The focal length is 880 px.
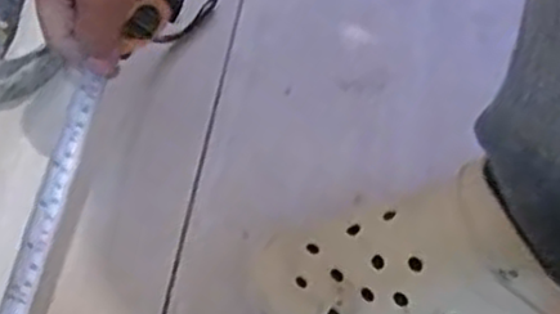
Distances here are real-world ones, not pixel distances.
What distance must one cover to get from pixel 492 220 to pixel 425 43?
18.2 cm

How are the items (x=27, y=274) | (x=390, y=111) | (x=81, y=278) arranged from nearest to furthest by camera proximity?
(x=27, y=274) < (x=81, y=278) < (x=390, y=111)

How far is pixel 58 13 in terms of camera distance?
1.638ft

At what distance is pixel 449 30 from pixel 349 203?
0.149m

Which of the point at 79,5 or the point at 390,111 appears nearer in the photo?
the point at 79,5

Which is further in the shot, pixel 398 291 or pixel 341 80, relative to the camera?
pixel 341 80

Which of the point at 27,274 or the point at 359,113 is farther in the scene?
the point at 359,113

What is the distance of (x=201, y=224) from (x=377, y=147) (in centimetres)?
12.9

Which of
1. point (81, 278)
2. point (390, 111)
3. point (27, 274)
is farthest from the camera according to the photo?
point (390, 111)

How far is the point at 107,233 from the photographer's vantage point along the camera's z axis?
0.565 metres

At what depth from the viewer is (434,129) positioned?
59.5 cm

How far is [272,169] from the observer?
1.950 feet

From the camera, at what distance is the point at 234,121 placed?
0.609 metres

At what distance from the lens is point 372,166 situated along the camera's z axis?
1.935 feet

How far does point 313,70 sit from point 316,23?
3.8 cm

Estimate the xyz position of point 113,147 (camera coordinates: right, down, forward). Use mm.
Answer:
(-112, -7, 589)

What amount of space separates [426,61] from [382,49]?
32mm

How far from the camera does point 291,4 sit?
64.8cm

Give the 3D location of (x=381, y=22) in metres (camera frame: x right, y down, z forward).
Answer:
(0.072, -0.096, 0.641)

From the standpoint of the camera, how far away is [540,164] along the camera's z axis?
316mm

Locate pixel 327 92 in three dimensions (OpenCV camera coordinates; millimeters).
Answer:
(33, -45, 619)

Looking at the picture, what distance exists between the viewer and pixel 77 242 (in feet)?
1.832
